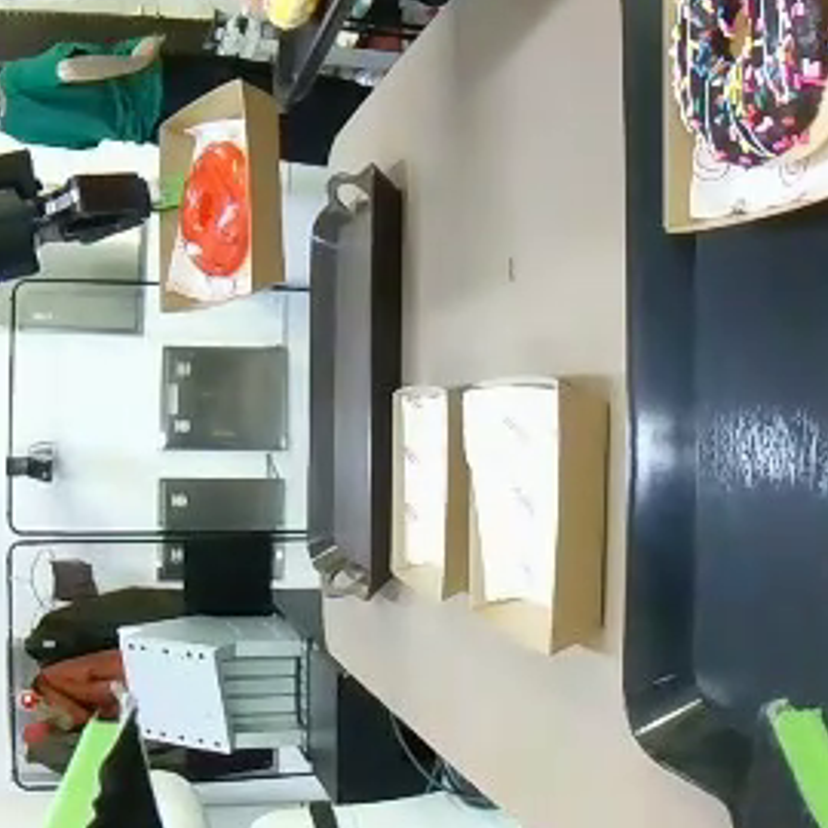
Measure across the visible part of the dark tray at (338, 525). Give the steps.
Real size ≈ 41.2 cm
Opposite edges: (352, 593), (357, 176)
Size in pixels = √((357 − 352)² + (593 − 176)²) = 417 px
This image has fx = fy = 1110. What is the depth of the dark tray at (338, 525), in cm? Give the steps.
Depth = focal length × real size / size in pixels = 1110 × 41.2 / 417 = 109.7 cm
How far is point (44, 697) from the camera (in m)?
3.98
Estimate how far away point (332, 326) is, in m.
1.20
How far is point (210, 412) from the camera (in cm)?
428.6
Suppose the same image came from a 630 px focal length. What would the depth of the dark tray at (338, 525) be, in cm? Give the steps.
Depth = focal length × real size / size in pixels = 630 × 41.2 / 417 = 62.2 cm
